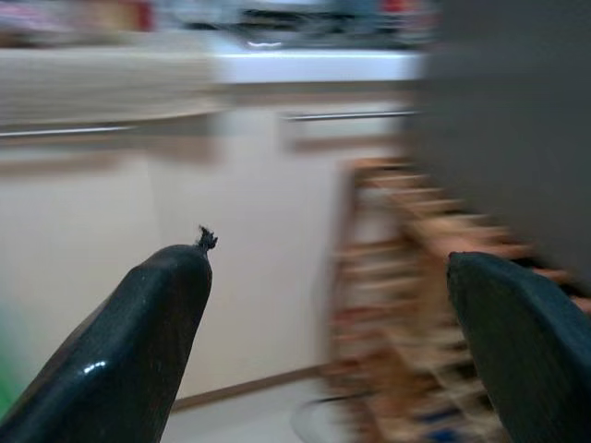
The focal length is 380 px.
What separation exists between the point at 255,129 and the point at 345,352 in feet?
1.97

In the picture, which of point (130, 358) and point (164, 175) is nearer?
point (130, 358)

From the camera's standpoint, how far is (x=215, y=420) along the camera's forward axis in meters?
0.89

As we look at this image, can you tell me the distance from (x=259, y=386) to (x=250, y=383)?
0.120ft

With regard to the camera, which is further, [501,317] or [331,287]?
[331,287]

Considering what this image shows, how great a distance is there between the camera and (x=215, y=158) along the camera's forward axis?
584mm

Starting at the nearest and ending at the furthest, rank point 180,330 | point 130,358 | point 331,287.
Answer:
point 130,358 → point 180,330 → point 331,287

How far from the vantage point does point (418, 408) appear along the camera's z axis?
2.483ft

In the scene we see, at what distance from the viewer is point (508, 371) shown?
0.07 meters

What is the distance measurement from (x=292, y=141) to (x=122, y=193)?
0.27m

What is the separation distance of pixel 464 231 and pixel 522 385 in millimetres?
480

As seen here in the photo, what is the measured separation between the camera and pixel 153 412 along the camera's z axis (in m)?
0.07

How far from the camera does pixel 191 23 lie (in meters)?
0.78

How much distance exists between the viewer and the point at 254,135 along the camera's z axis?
1.917 ft

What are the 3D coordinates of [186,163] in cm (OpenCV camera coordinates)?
(-17.1, -8.7, 57.4)

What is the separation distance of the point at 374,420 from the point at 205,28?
3.064 feet

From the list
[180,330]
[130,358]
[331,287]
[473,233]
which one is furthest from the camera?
[331,287]

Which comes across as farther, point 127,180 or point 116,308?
point 127,180

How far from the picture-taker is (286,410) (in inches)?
36.32

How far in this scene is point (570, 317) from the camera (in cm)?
6.5

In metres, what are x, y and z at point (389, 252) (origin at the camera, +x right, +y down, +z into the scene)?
(0.177, 0.063, 0.744)

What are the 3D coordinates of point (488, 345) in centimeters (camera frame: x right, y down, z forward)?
(4.1, 2.7, 8.2)
